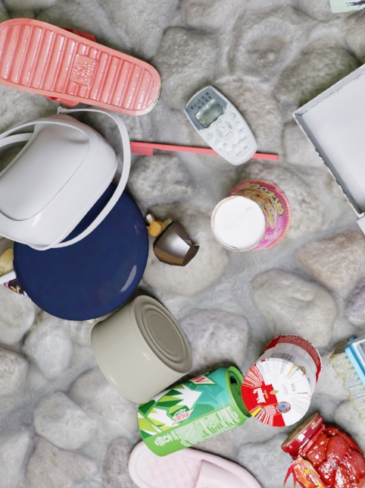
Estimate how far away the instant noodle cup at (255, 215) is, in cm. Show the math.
Edge pixels: (210, 215), (290, 215)
Actual span ≈ 10.3 cm
Span in the image = 290 − 210 = 80 px
Focal length ≈ 690 px
Depth = focal length × actual span / span in the image = 690 × 10.3 / 80 = 88.8 cm
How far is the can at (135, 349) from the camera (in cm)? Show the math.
Edge pixels: (113, 312), (165, 389)
Actual span ≈ 12.5 cm
Span in the image = √((165 − 113)² + (389 − 312)²) = 93 px
Depth = focal length × actual span / span in the image = 690 × 12.5 / 93 = 92.7 cm
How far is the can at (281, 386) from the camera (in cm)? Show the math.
Edge pixels: (282, 334), (282, 426)
Actual span ≈ 12.0 cm
Span in the image = 426 − 334 = 92 px
Depth = focal length × actual span / span in the image = 690 × 12.0 / 92 = 90.0 cm
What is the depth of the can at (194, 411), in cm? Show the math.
Edge pixels: (139, 429), (241, 387)
Actual span ≈ 15.3 cm
Span in the image = √((241 − 139)² + (429 − 387)²) = 110 px
Depth = focal length × actual span / span in the image = 690 × 15.3 / 110 = 96.0 cm
